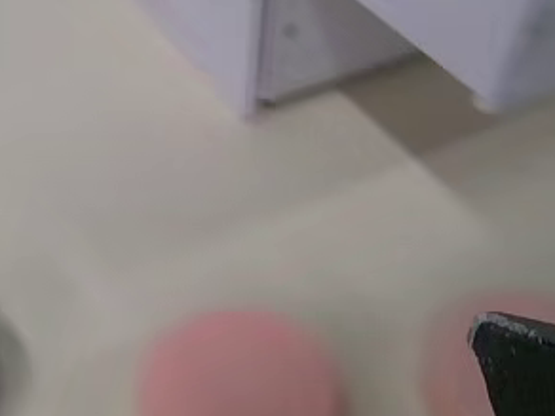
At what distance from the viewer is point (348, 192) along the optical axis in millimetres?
279

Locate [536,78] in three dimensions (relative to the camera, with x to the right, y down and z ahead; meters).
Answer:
(0.065, -0.032, 0.208)

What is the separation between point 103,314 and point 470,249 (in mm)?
124

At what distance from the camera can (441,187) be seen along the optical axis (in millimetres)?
284

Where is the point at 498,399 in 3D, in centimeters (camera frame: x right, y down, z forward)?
(2.7, 2.4, 9.7)

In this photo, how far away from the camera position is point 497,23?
0.645 feet

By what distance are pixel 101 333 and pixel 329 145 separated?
120mm

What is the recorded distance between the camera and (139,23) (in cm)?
34.9

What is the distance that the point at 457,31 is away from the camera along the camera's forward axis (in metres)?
0.208

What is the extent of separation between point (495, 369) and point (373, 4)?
0.505 ft

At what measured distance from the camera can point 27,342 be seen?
220 mm

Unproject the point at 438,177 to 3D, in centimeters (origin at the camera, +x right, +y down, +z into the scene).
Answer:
(5.7, -1.0, 28.7)

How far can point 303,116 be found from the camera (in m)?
0.308

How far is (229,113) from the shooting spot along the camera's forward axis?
0.308 m

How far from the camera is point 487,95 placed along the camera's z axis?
8.08 inches

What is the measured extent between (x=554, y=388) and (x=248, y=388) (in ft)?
0.405
